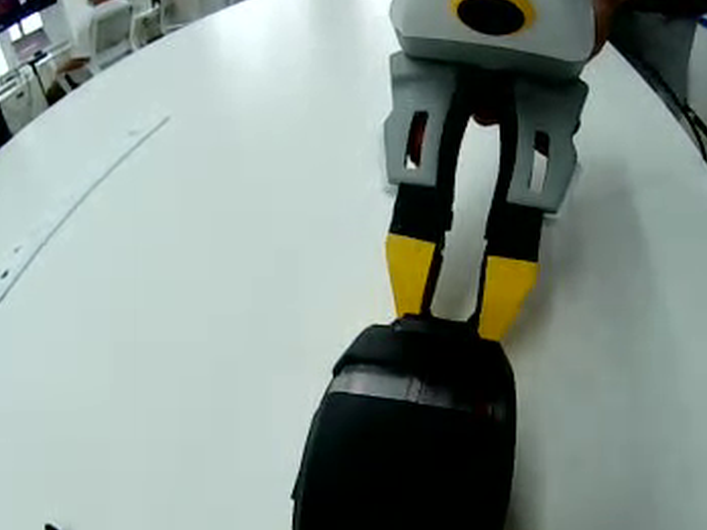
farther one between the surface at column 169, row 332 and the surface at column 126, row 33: the surface at column 126, row 33
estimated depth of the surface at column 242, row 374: 7.7 inches
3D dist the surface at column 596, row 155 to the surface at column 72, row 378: 15.8 inches
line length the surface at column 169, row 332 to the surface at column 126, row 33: 159.4 inches
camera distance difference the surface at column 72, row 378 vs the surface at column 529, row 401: 1.8 inches
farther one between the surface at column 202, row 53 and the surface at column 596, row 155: the surface at column 202, row 53
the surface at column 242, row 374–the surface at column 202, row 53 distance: 29.5 inches
